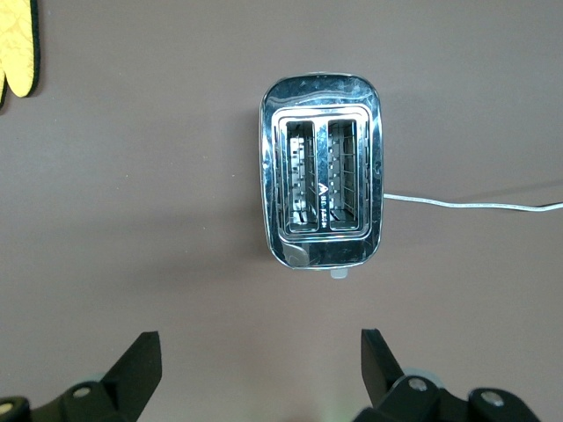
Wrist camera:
What's the length of the vector from pixel (248, 119) to pixel (118, 113) (inches)? 9.0 inches
At which pixel can you see a toaster, and how far away, in inches? (322, 172), 16.9 inches
Depth estimate for pixel (31, 243), please. Report lengths in inches. 24.5 inches
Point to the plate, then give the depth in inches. can't see any plate
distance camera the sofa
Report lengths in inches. not visible
